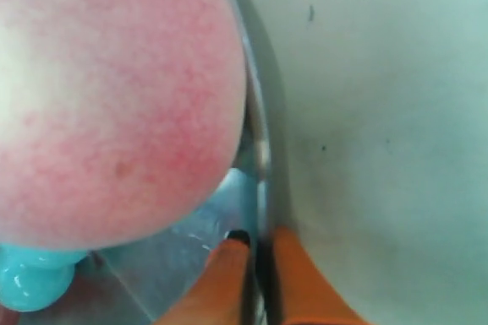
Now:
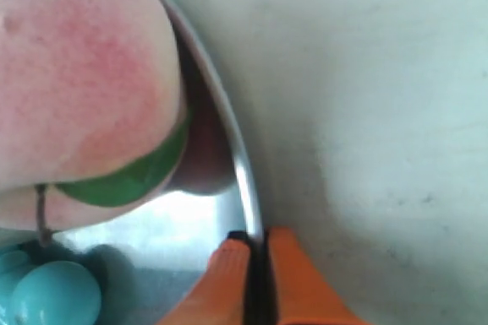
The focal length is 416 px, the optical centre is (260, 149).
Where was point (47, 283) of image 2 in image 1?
out of view
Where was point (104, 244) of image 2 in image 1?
out of view
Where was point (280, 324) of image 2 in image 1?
on the gripper
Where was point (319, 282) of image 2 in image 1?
on the gripper
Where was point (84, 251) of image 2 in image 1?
out of view
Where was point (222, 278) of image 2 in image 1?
on the gripper
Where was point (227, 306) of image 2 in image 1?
on the gripper
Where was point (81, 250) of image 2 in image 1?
out of view
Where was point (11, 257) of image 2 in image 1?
out of view
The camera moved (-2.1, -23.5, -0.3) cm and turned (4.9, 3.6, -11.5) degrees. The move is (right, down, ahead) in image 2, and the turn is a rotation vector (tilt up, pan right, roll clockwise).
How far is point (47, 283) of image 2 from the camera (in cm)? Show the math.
Match in image 1: out of view, so can't triangulate
Estimated depth ~ 13.2 cm
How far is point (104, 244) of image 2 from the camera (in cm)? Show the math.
Match in image 1: out of view, so can't triangulate
Estimated depth ~ 14.7 cm
